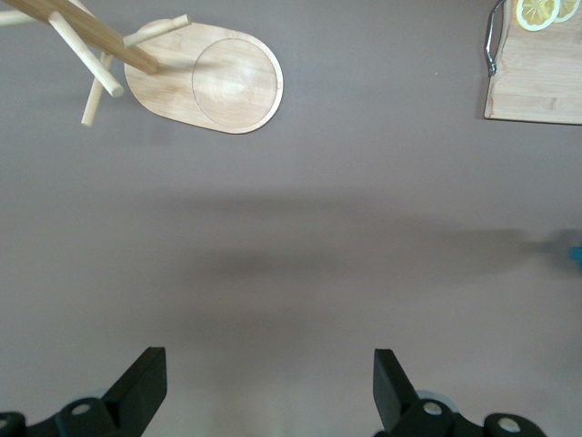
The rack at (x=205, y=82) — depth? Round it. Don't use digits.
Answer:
Nineteen inches.
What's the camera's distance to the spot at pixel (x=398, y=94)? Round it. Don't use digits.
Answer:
Twenty-one inches.
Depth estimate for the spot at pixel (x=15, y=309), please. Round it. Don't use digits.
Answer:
Twenty-two inches.
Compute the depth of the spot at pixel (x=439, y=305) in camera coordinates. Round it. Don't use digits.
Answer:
Twenty-four inches.
